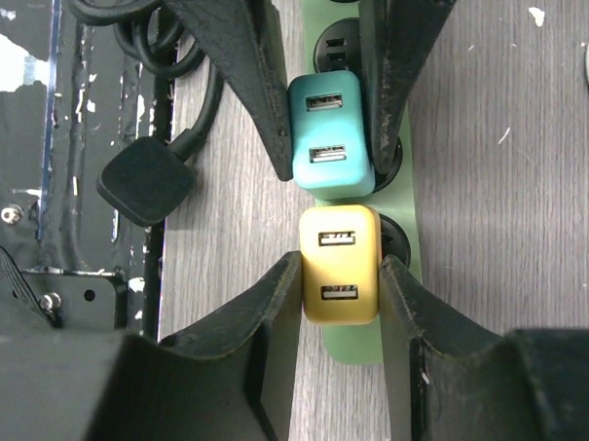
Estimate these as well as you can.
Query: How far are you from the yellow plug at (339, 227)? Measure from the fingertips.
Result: 0.016 m.
